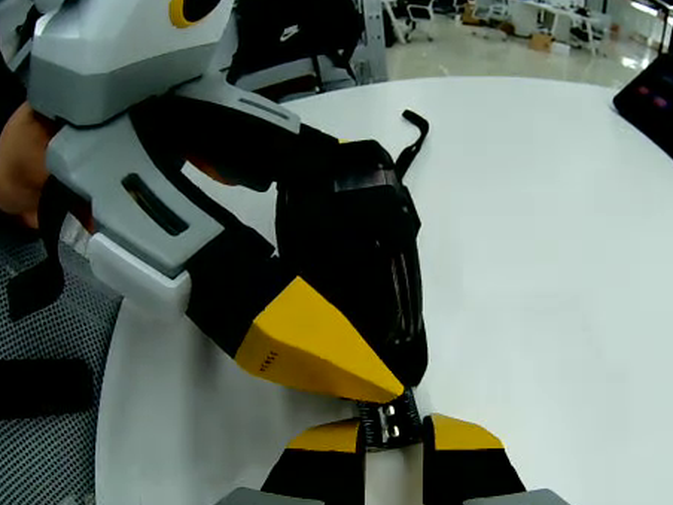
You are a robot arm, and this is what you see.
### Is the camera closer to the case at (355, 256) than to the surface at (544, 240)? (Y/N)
Y

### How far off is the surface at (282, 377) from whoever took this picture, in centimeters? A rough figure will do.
8

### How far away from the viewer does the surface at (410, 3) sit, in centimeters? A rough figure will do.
293

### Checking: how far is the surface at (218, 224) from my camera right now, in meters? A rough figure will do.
0.09

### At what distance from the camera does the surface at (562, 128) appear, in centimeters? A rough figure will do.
24

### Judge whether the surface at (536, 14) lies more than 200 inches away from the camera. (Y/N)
N

